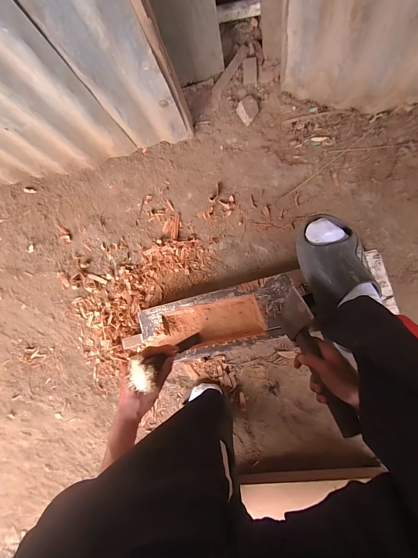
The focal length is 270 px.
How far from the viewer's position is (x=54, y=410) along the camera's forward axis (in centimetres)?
72.9

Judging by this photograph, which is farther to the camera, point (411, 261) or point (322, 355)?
point (411, 261)

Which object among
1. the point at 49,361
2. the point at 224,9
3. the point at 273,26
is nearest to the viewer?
the point at 273,26

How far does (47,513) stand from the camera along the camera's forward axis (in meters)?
0.19

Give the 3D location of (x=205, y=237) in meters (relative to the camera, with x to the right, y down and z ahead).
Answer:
(-0.009, -0.102, 0.670)

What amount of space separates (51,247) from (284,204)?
0.62m

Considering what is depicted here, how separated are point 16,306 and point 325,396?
2.641ft

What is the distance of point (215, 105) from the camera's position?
0.66 m

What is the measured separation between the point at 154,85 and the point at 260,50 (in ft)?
1.04

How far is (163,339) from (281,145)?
21.30 inches

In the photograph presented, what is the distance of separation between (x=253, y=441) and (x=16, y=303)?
0.73m

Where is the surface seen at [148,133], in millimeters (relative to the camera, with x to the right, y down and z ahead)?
(-138, -332, 622)

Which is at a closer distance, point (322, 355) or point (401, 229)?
point (322, 355)

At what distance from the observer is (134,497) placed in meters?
0.35

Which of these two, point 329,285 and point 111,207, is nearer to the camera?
point 329,285

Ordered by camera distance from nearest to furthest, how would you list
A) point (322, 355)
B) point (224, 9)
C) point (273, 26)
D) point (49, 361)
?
point (322, 355) < point (273, 26) < point (224, 9) < point (49, 361)

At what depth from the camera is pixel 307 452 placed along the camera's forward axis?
625 millimetres

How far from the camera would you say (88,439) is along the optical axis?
2.317ft

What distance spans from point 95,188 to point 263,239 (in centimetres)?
45.8

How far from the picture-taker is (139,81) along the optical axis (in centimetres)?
47.1

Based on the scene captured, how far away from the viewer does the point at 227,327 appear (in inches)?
24.83

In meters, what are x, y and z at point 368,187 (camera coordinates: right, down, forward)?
(0.358, -0.205, 0.609)

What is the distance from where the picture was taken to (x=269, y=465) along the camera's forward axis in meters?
0.64
